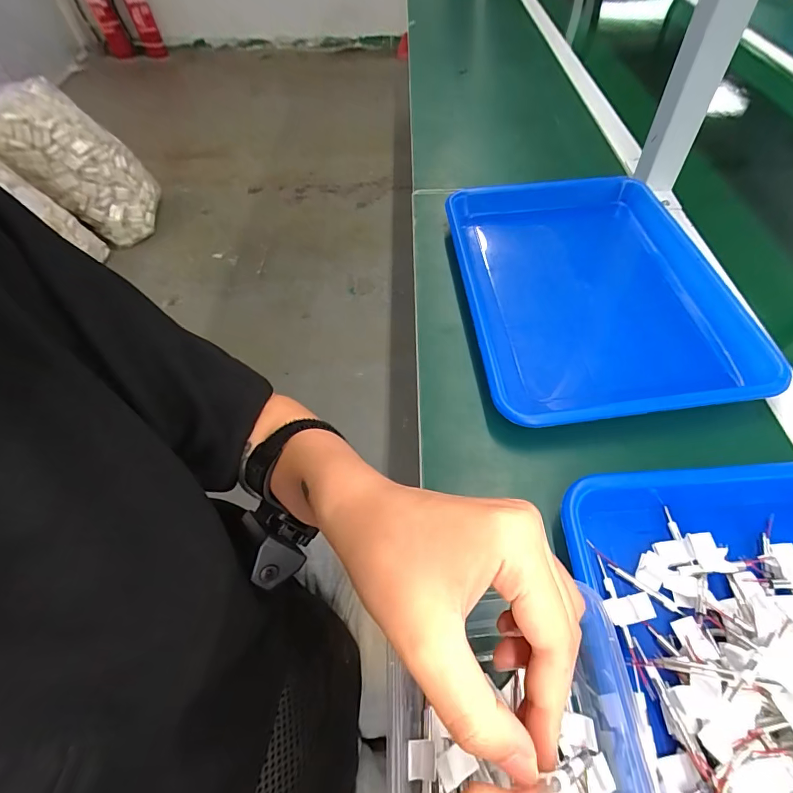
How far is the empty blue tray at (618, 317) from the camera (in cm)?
42.7
